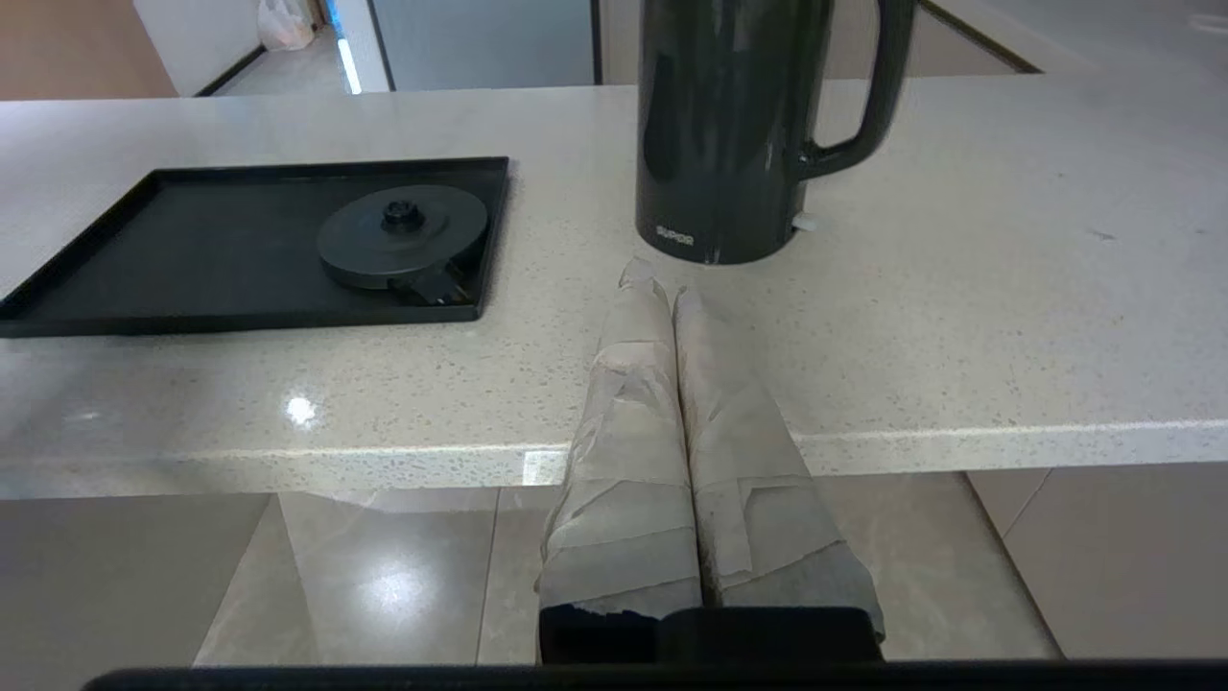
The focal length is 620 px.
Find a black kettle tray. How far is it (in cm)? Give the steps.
Location: (194, 260)
Opposite edges: (55, 255), (496, 239)
Apparent span = √((496 − 55)² + (255 − 239)²) = 441 px
True span ≈ 32.2 cm
Depth = focal length × true span ÷ apparent span = 620 × 32.2 ÷ 441 = 45.3 cm
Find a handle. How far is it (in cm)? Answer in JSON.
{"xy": [825, 159], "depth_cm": 43.8}
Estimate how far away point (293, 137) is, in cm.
62.5
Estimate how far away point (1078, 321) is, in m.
0.425
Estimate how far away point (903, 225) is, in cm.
51.0
